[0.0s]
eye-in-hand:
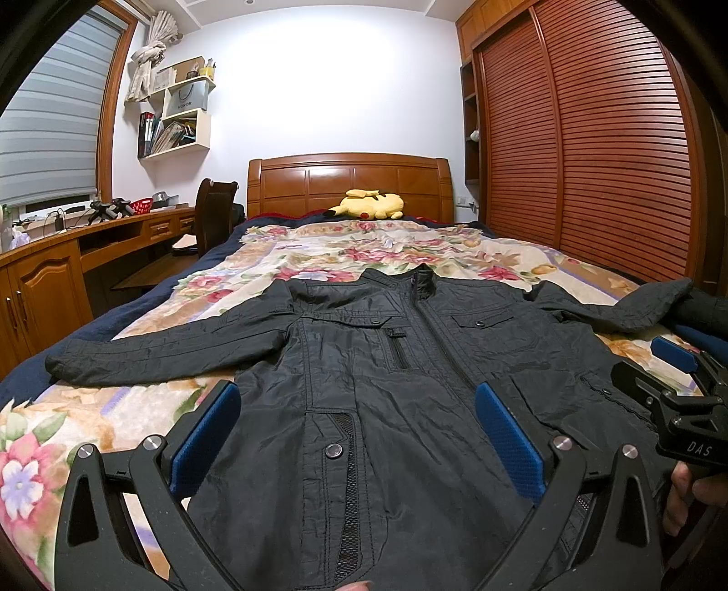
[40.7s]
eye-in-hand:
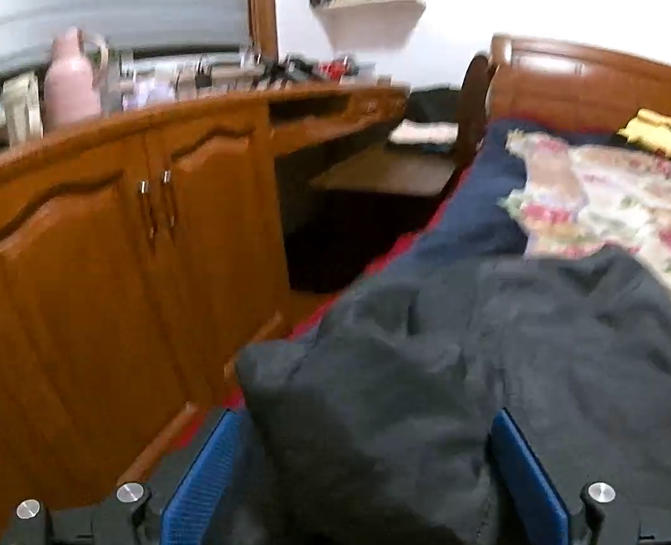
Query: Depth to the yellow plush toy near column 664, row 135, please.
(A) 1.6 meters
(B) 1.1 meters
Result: (B)
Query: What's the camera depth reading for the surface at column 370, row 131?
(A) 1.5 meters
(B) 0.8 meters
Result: (A)
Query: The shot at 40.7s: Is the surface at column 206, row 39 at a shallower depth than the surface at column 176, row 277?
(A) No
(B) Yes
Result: (A)
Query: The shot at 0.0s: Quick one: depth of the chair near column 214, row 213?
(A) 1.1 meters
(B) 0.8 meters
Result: (A)
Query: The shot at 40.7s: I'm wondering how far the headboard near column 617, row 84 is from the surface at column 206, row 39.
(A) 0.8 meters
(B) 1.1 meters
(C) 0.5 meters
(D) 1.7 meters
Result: (D)
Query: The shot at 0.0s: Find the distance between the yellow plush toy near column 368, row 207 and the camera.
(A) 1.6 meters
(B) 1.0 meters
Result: (A)
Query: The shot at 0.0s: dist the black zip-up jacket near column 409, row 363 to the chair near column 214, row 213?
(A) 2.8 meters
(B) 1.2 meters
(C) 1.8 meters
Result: (B)
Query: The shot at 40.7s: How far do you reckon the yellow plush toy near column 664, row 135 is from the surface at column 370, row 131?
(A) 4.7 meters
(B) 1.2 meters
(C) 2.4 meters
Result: (B)
